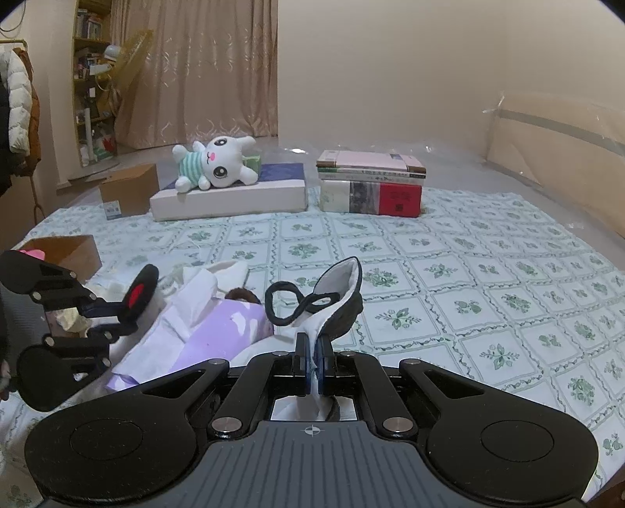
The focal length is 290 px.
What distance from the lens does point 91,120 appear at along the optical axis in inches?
54.62

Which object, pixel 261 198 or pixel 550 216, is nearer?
pixel 261 198

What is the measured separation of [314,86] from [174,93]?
126.2cm

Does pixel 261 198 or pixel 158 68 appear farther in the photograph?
pixel 158 68

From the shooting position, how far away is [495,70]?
113.9cm

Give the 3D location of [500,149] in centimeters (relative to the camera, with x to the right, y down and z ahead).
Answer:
(107.5, -68.4, 130.0)

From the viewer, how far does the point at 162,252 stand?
48.2cm

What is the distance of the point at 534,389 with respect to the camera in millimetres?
227

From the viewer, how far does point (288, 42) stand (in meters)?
1.097

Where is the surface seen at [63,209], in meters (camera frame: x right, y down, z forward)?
(-0.854, -0.210, 0.721)

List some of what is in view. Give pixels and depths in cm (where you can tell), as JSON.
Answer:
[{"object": "striped shirt", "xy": [192, 165], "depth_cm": 57.9}, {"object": "headboard", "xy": [555, 164]}, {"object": "patterned bed sheet", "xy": [469, 281], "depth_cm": 39.6}]

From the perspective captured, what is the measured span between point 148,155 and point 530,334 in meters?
2.165

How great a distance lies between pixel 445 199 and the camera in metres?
0.718

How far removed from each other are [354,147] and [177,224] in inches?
42.30

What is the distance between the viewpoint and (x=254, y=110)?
1.871 meters

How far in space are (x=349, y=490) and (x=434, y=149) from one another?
1.691 meters

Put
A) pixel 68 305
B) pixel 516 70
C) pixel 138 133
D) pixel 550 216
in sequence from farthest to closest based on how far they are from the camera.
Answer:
pixel 138 133 → pixel 516 70 → pixel 550 216 → pixel 68 305

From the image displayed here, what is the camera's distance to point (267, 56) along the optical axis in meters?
1.633
